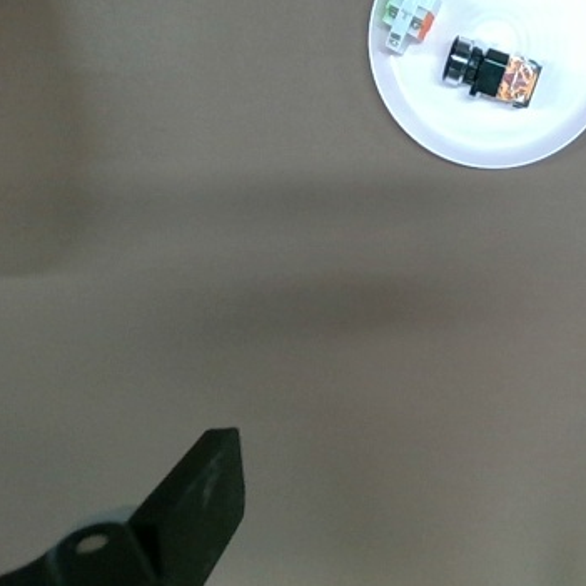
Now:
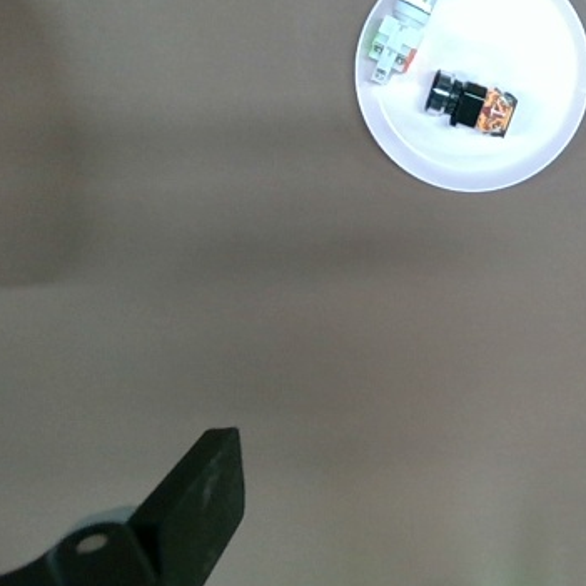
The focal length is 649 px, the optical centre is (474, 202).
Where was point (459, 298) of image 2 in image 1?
[482, 287]
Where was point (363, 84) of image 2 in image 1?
[377, 55]
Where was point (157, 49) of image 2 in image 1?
[164, 22]
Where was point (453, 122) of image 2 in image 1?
[473, 92]
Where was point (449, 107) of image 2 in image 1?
[469, 75]
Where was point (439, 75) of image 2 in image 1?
[458, 42]
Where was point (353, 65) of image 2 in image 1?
[366, 37]
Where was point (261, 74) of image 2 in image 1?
[271, 46]
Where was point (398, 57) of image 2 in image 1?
[413, 21]
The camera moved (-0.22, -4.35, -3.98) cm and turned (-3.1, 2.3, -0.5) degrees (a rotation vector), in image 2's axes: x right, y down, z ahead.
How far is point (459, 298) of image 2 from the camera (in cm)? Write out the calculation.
In image 1: (482, 287)
Lens distortion: small
Corrected for the turn = (482, 287) rotated by (3.1, -2.3, 0.5) degrees = (455, 251)
Shift in y = 251 - 298 = -47 px
Pixels from centre = 251 - 202 = 49 px
Depth = (focal length × move down - pixels from centre × move ahead) / shift = (649 × (-4.35) - 49 × (-3.98)) / (-47) = (-2823.15 - (-195.02)) / (-47) = -2628.13 / (-47) = 55.9 cm
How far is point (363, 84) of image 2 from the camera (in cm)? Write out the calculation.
In image 1: (377, 55)
Lens distortion: small
Corrected for the turn = (377, 55) rotated by (3.1, -2.3, 0.5) degrees = (350, 15)
Shift in y = 15 - 84 = -69 px
Pixels from centre = 15 - 202 = -187 px
Depth = (focal length × move down - pixels from centre × move ahead) / shift = (649 × (-4.35) - (-187) × (-3.98)) / (-69) = (-2823.15 - 744.26) / (-69) = -3567.41 / (-69) = 51.7 cm
